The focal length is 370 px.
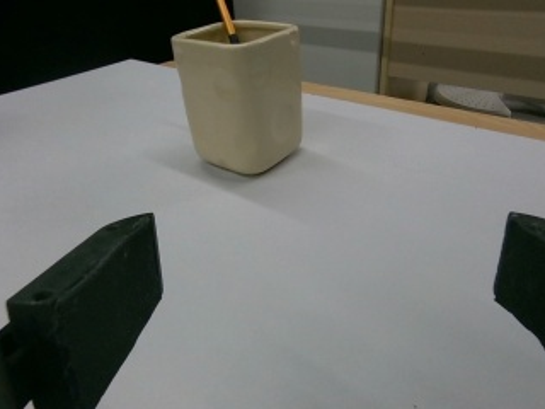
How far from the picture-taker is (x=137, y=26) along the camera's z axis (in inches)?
53.97

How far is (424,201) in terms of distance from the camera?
269 millimetres

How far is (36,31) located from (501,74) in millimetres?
1477

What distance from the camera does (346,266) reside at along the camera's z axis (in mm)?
221

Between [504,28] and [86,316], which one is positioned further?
[504,28]

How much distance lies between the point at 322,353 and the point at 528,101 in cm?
209.0

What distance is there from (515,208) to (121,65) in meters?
0.649

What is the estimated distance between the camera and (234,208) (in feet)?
0.921

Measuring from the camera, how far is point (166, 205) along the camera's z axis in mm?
291

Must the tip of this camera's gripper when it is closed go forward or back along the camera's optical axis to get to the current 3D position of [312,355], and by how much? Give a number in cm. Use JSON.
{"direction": "forward", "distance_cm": 6.4}

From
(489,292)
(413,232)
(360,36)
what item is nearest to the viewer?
(489,292)

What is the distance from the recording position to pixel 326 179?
0.304 m

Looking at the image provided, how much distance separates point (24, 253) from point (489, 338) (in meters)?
0.285

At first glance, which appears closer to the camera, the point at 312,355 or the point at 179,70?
the point at 312,355

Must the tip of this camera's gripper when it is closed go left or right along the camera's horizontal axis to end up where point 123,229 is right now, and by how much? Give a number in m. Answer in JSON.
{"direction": "left", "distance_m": 0.049}

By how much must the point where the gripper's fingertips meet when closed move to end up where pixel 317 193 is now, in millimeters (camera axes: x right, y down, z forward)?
(20, -15, 178)

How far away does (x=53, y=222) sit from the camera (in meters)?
0.284

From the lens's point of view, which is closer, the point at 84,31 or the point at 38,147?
the point at 38,147

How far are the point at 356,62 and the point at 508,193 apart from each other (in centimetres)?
134.8

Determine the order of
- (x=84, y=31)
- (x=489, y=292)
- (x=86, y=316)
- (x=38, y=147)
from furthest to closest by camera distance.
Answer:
(x=84, y=31)
(x=38, y=147)
(x=489, y=292)
(x=86, y=316)

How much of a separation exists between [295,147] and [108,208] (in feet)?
0.532

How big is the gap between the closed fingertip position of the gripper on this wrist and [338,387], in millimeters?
90

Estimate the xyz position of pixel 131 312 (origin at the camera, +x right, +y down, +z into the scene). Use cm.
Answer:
(-3.0, 2.3, 8.1)

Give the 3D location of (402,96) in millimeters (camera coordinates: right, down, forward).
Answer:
(592, -491, 1639)

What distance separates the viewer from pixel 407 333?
180 mm

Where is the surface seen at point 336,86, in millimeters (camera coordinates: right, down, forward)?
(279, -514, 1589)

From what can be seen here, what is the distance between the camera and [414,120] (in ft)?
1.275
